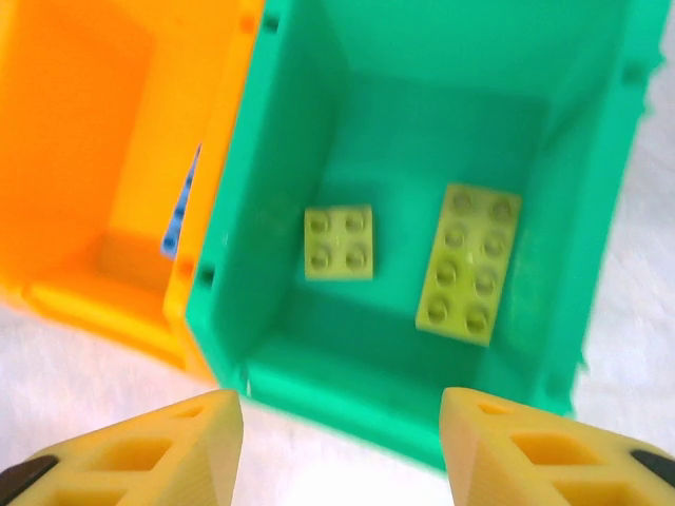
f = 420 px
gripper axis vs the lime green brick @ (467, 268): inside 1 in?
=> nope
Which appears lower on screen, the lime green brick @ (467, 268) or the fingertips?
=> the fingertips
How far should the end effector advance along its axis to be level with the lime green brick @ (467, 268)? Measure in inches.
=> 3.4 in
